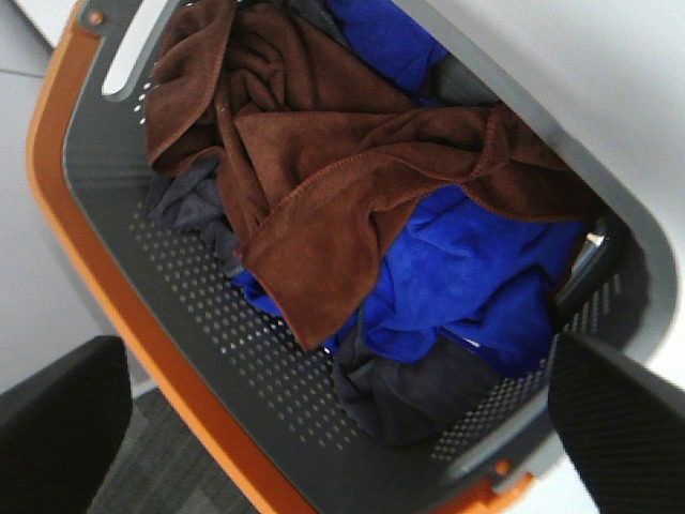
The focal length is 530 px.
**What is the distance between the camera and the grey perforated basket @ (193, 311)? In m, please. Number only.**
0.392

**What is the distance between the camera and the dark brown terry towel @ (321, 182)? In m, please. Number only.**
0.318

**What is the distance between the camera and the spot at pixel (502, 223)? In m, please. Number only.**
0.339

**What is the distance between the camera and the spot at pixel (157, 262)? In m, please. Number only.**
0.406

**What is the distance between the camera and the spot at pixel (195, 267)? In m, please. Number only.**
0.428

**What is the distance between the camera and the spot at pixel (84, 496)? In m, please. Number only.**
0.101

